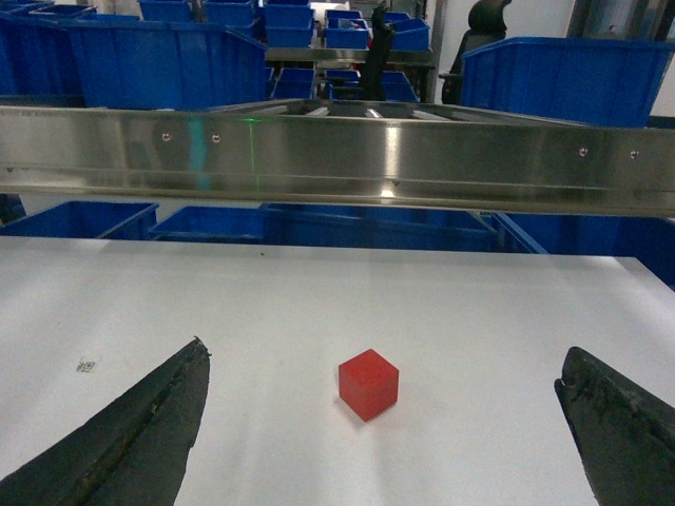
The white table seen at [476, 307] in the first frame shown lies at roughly 475 millimetres from the camera.
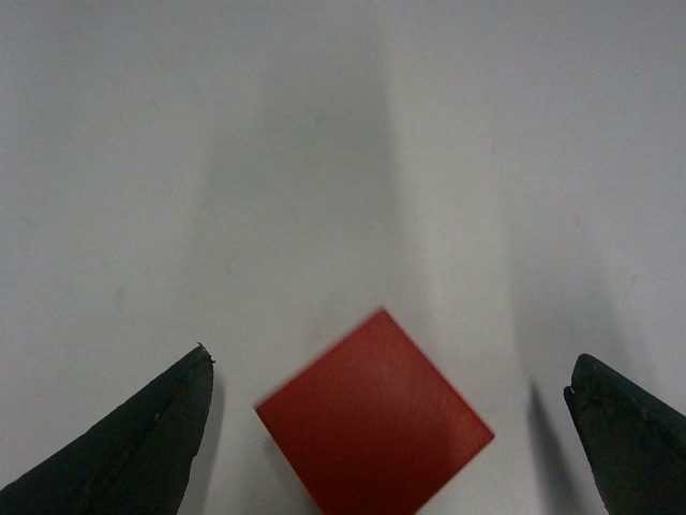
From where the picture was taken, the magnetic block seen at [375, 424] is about 85 millimetres away.
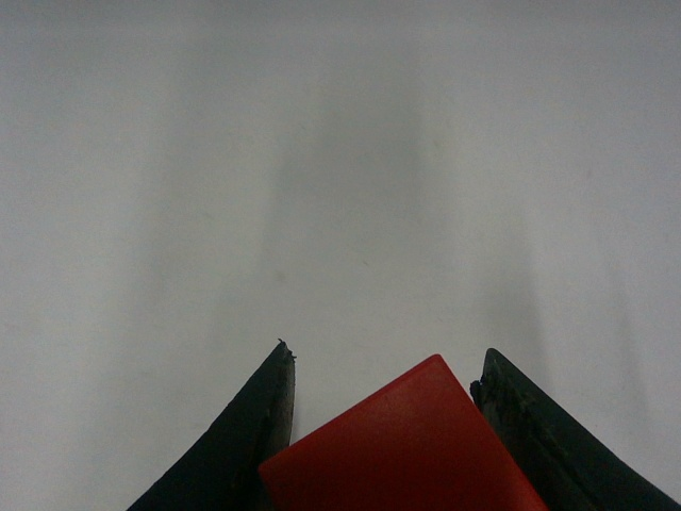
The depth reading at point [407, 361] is 154 millimetres.
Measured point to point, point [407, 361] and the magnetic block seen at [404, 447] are 84 millimetres apart.
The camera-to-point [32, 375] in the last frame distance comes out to 161 millimetres.
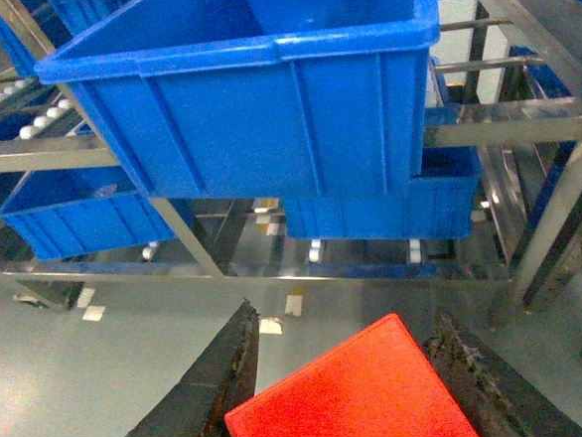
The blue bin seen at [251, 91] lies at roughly 345 millimetres from the camera.
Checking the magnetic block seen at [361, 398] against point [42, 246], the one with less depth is the magnetic block seen at [361, 398].
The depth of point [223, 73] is 337 millimetres.
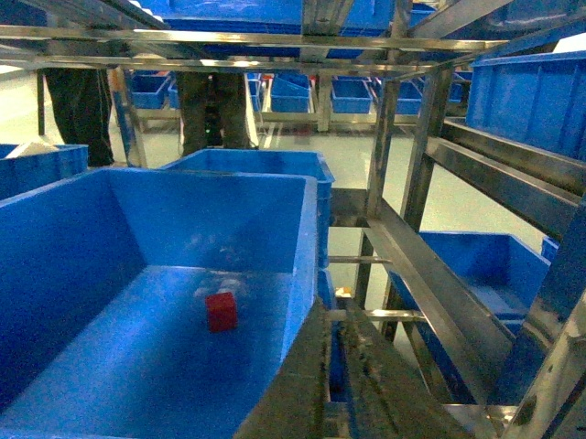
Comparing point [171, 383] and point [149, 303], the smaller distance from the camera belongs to point [171, 383].
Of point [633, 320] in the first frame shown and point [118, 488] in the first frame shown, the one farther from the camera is point [633, 320] in the first frame shown.
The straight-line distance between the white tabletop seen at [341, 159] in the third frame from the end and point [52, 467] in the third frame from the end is 160 millimetres.
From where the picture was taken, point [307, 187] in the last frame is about 525 millimetres away.
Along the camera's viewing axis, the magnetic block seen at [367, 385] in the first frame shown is 321 millimetres out.
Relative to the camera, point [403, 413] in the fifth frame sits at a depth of 63 millimetres.
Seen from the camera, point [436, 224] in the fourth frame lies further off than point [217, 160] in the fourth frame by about 434 millimetres.
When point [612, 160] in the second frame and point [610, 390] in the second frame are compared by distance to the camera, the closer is point [610, 390] in the second frame.
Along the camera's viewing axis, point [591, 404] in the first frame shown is 88 millimetres out.
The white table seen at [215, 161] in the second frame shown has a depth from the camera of 142 millimetres.
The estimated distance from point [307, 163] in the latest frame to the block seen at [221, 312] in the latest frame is 621 millimetres.
